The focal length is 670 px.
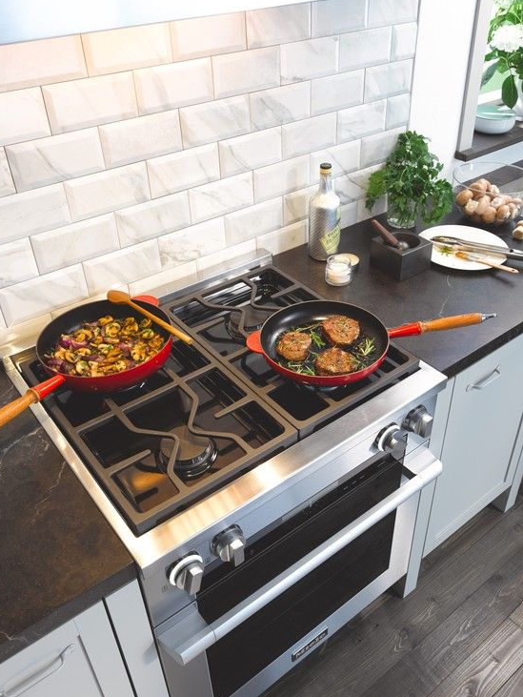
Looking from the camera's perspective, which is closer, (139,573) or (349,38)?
(139,573)

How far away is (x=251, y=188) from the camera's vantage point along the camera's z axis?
71.7 inches

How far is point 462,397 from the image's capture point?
5.58 feet

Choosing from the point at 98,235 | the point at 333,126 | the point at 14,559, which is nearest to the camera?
the point at 14,559

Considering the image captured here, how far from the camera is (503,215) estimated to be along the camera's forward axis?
2034 millimetres

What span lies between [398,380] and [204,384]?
1.42 feet

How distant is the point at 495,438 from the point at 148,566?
1234 mm

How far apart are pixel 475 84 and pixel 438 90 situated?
5.8 inches

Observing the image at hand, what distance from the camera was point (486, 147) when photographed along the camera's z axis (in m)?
2.30

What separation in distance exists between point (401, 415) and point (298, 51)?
3.13 ft

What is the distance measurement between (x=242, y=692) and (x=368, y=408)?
0.78m

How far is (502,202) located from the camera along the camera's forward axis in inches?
80.8

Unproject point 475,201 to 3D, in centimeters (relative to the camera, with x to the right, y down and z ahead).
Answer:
(66, -45, 208)

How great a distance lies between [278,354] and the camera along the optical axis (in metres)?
1.51

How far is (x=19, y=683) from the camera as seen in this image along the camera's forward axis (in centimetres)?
113

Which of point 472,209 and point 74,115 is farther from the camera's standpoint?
point 472,209

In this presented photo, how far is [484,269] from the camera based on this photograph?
187cm

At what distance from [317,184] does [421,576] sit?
1.28 m

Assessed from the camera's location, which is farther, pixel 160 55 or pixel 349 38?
pixel 349 38

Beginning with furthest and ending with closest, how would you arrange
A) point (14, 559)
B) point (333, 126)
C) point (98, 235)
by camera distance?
1. point (333, 126)
2. point (98, 235)
3. point (14, 559)

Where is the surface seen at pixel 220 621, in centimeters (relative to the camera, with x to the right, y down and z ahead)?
(-8, 53, 131)

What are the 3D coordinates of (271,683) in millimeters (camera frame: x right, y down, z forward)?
(24, 849, 1685)

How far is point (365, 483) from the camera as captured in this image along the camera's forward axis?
1488 millimetres
